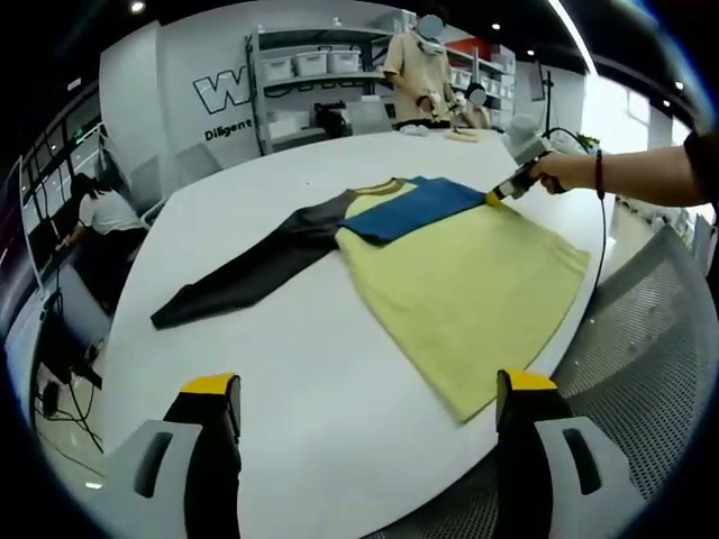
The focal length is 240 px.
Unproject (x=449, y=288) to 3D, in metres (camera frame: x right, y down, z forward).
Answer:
(0.097, 0.021, 0.258)

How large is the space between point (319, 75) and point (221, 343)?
2308 millimetres

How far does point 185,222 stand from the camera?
478mm

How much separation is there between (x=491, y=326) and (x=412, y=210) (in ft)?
0.807

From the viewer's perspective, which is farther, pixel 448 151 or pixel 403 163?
pixel 448 151

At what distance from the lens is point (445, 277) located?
0.271m

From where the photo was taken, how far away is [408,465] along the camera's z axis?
0.417 ft

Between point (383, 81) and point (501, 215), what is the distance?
122.30 inches

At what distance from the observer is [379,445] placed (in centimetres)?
14.2

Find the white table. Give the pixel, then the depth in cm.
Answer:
(303, 438), 14.7 cm

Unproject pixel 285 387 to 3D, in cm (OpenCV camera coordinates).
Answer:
(-6.9, 10.4, 18.2)

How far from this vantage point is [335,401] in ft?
0.566

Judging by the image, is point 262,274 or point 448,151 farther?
point 448,151

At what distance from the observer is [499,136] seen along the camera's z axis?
1.337 meters

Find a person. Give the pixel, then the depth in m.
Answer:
(422, 67), 1.078 m

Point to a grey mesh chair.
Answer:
(640,359)

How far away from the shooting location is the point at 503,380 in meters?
0.084

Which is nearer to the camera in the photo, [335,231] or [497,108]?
[335,231]

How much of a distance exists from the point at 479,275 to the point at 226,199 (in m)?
0.628

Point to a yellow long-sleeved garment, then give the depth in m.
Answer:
(471, 293), 0.249 m

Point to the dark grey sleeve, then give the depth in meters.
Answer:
(247,275), 0.288 meters

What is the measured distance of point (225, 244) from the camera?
1.221 feet
